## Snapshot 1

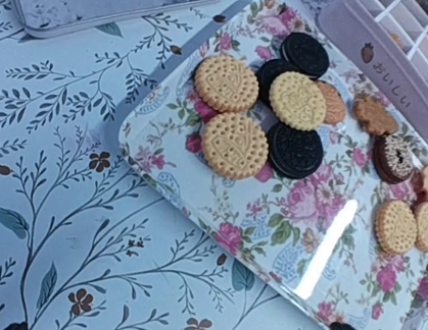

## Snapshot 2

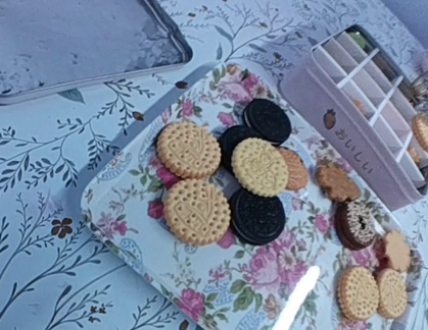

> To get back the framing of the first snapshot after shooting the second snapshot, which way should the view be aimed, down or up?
Down.
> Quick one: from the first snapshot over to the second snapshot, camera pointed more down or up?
Up.
